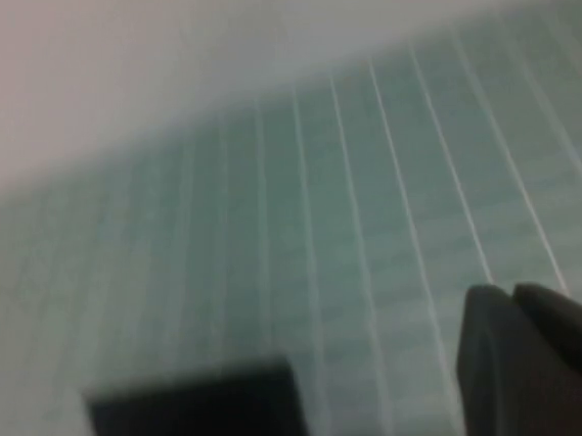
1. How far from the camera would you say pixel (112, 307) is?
688 millimetres.
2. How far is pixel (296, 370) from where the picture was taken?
537 millimetres.
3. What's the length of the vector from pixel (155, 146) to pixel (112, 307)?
232 millimetres.
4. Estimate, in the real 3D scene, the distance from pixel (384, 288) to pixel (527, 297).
454 millimetres.
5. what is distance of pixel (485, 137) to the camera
632 millimetres.
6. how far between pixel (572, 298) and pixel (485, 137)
206 millimetres.
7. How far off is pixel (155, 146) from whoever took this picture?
813 millimetres.
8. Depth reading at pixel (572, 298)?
485 millimetres.
